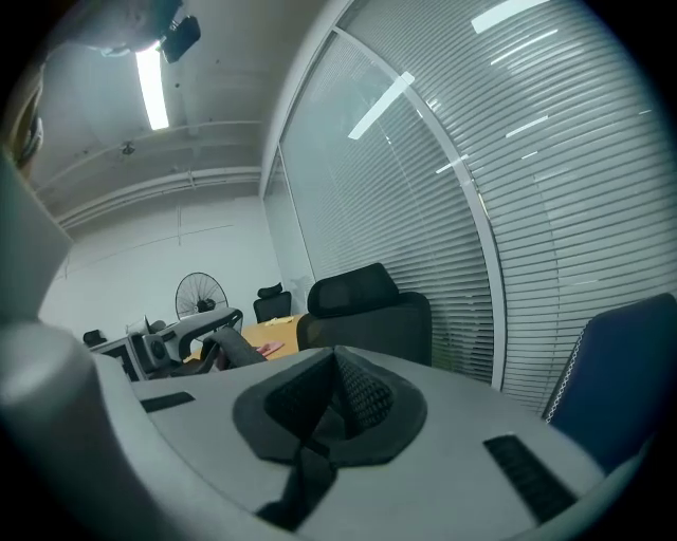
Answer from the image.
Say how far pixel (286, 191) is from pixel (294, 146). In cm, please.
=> About 41.0 centimeters.
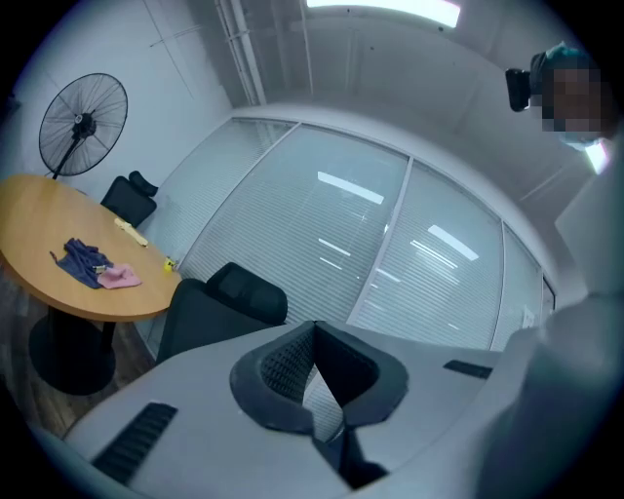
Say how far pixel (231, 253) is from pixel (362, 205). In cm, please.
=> About 86.3 centimeters.
